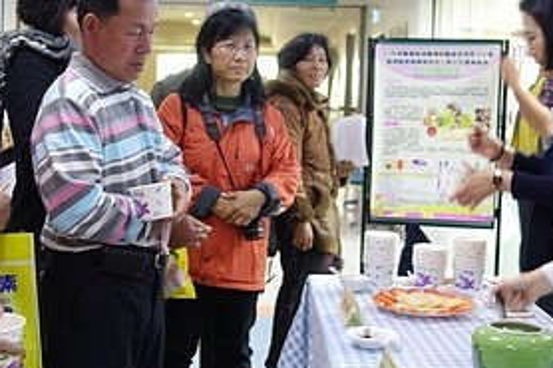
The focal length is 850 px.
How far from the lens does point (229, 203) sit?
2600mm

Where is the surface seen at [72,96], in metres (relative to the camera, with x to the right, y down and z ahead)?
(-0.42, -0.18, 1.74)

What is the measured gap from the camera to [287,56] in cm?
343

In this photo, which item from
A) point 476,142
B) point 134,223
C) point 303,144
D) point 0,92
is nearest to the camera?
point 134,223

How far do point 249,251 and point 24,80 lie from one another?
3.08ft

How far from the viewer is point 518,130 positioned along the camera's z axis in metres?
3.62

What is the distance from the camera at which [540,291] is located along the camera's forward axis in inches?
68.6

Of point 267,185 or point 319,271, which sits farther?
point 319,271

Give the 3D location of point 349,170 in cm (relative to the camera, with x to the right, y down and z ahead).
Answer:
(34, -7, 406)

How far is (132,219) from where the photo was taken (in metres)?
1.75

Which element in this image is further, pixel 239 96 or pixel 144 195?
pixel 239 96

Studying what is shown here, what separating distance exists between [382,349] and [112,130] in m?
0.72

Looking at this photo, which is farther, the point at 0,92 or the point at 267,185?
the point at 267,185

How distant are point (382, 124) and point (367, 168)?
0.20 m

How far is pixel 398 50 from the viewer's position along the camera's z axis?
11.8 ft

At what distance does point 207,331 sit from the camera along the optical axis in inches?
116

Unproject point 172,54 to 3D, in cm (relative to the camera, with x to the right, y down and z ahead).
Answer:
(-245, -303, 1985)

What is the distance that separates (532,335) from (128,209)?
0.83 metres

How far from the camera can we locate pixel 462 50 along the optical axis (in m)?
3.54

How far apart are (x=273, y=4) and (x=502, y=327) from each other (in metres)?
10.0

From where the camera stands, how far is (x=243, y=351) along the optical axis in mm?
2799

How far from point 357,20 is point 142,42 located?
43.7 feet

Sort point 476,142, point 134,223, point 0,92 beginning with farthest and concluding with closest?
1. point 476,142
2. point 0,92
3. point 134,223
